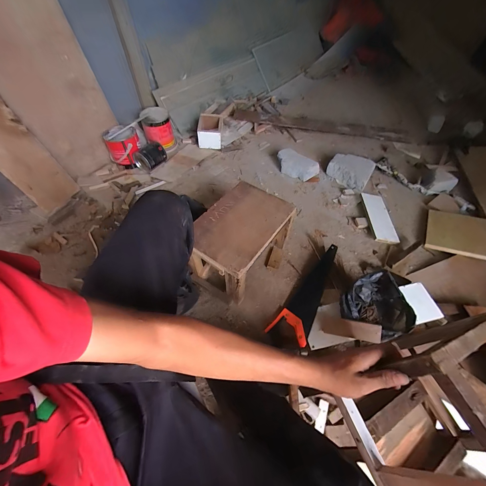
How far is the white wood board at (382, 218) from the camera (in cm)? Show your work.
Opposite edges: (368, 193), (389, 244)
Real size ≈ 23.5 cm
Apparent size = √((389 − 368)² + (244 − 193)²) = 55 px
Focal length ≈ 240 px
Depth = focal length × real size ÷ apparent size = 240 × 23.5 ÷ 55 = 102.5 cm
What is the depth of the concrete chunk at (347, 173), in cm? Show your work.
Opposite edges: (330, 159), (369, 179)
Real size ≈ 21.7 cm
Apparent size = √((369 − 330)² + (179 − 159)²) = 44 px
Depth = focal length × real size ÷ apparent size = 240 × 21.7 ÷ 44 = 118.4 cm
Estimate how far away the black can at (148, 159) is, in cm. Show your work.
Opposite edges: (136, 166), (163, 147)
Real size ≈ 16.5 cm
Apparent size = √((163 − 136)² + (166 − 147)²) = 33 px
Depth = focal length × real size ÷ apparent size = 240 × 16.5 ÷ 33 = 120.0 cm
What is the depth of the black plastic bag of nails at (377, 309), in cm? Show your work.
Opposite edges: (362, 276), (397, 337)
Real size ≈ 20.7 cm
Apparent size = √((397 − 362)² + (337 − 276)²) = 70 px
Depth = focal length × real size ÷ apparent size = 240 × 20.7 ÷ 70 = 71.0 cm
